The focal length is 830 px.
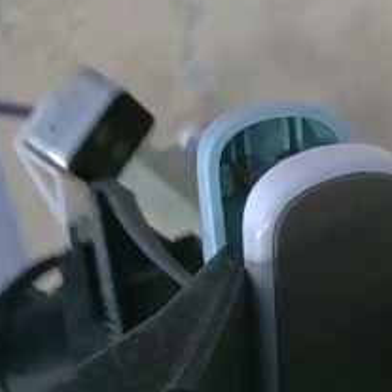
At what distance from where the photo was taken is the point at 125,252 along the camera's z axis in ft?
1.026

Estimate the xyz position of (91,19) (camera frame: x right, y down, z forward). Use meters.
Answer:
(-0.070, -0.122, 0.587)

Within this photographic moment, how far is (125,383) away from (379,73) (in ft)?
1.048

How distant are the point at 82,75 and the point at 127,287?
0.105 meters

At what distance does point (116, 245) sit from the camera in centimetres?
31.3

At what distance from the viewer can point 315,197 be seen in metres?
0.115

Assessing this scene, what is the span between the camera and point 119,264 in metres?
0.312

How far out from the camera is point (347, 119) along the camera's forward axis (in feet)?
1.348

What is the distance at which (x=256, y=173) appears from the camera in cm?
15.5

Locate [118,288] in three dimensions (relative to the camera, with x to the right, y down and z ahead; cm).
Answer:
(-2.7, 3.3, 31.0)

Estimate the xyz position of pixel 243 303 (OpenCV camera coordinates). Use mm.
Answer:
(7, 15, 120)

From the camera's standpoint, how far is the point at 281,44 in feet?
1.427

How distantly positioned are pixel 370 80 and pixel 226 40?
11.0cm

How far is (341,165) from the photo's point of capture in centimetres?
11.6

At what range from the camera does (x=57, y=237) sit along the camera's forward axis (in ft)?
2.473

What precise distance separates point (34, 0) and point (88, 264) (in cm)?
37.5
